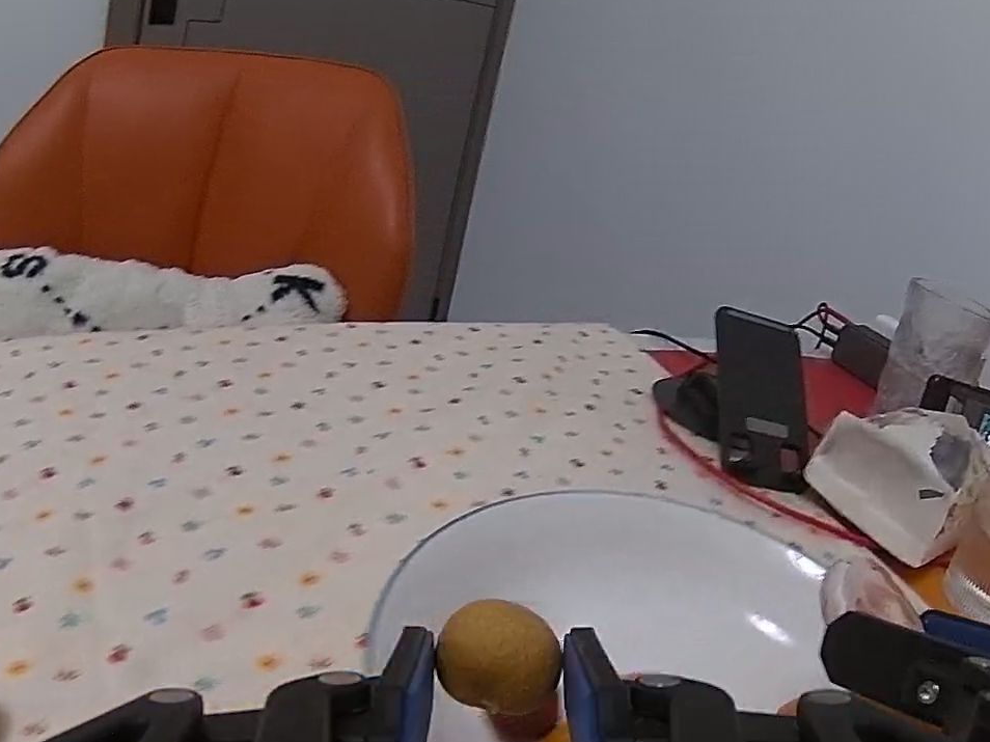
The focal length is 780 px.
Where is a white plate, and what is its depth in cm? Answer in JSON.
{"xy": [686, 592], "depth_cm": 30.4}
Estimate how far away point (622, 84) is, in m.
1.283
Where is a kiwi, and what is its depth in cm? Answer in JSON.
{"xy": [496, 648], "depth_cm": 15.1}
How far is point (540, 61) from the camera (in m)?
1.501
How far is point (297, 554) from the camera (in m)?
0.300
